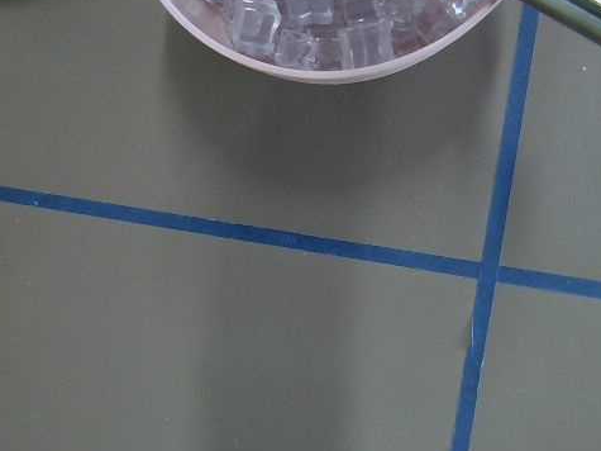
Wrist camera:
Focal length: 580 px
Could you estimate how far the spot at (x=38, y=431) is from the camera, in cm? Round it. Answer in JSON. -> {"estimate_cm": 38}
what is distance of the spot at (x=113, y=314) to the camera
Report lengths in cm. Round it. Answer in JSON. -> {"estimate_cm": 38}
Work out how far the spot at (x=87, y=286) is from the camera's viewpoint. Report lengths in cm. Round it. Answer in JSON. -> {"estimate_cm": 38}
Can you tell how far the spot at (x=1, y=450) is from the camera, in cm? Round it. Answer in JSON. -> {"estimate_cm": 38}
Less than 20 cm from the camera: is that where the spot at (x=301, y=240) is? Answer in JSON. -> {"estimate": false}
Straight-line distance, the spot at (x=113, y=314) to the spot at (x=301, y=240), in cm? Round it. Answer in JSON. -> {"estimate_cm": 13}
